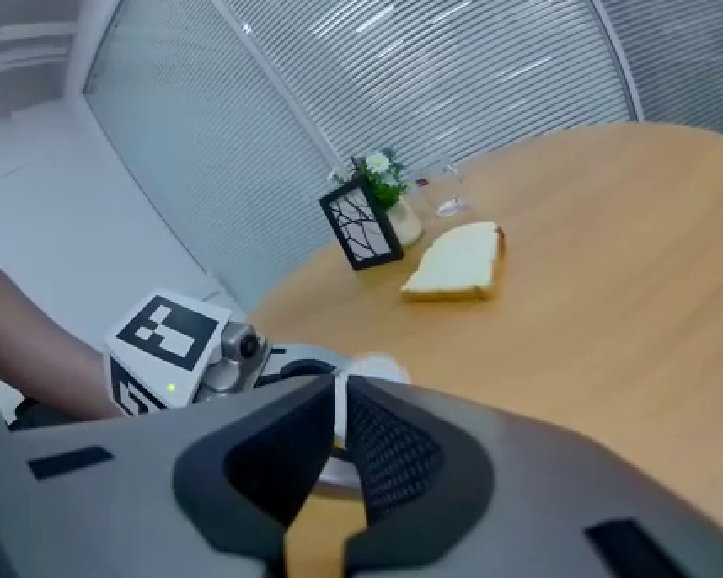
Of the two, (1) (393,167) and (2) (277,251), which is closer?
(1) (393,167)

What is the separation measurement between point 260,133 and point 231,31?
0.453 m

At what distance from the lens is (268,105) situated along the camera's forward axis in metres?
0.791

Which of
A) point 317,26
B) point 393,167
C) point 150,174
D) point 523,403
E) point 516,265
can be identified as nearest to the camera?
point 523,403

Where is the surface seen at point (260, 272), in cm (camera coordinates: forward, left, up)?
(129.9, 54.1, 8.3)

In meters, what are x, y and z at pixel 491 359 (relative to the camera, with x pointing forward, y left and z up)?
(0.197, -0.105, -0.059)

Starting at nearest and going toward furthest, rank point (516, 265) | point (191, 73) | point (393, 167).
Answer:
point (516, 265) → point (393, 167) → point (191, 73)

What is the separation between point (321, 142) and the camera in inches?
33.26

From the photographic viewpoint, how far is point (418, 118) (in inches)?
29.12

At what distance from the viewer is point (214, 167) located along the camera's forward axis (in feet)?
3.252

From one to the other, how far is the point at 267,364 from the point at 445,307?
0.190 metres

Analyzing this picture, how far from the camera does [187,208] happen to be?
45.88 inches

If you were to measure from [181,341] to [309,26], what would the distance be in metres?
1.040

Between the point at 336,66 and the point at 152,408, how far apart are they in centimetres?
100.3

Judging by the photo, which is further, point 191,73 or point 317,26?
point 191,73

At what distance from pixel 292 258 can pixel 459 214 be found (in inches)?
36.12

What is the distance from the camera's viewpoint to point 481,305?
0.247 metres

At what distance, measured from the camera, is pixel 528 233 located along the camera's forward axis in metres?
0.283

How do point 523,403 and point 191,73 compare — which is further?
point 191,73

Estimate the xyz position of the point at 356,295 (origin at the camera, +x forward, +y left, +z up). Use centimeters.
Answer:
(41.4, 0.8, -1.1)

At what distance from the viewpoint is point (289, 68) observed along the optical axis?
0.696m

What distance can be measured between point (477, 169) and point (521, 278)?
0.469 m

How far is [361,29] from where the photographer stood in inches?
23.05
